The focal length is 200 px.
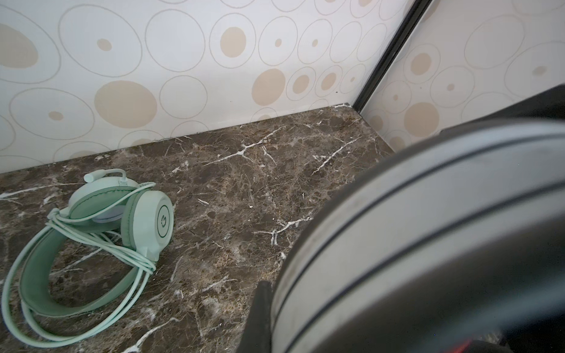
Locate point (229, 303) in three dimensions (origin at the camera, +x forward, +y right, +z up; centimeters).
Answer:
(35.1, -9.2, -20.6)

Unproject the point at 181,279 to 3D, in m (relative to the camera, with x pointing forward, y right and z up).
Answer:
(0.351, -0.177, -0.168)

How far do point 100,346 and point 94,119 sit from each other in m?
0.368

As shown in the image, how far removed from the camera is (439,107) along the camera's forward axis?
0.637 m

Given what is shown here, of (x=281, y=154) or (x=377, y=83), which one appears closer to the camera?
(x=281, y=154)

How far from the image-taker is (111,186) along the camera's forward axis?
312 millimetres

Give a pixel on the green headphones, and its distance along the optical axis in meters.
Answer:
(91, 220), 0.302 meters

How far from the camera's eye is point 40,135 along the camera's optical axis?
363 mm

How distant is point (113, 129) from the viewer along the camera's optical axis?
0.425m

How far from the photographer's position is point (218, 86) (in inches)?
18.95

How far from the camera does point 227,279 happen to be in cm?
37.0

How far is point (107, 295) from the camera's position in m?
0.277

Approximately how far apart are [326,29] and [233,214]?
483 millimetres

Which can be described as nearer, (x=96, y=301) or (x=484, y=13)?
(x=96, y=301)

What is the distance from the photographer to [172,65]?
39.5 cm

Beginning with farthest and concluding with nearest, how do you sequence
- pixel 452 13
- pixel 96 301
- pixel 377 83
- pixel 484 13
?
pixel 377 83 → pixel 452 13 → pixel 484 13 → pixel 96 301

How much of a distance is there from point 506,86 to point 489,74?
1.80 inches

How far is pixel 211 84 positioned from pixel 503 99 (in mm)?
720
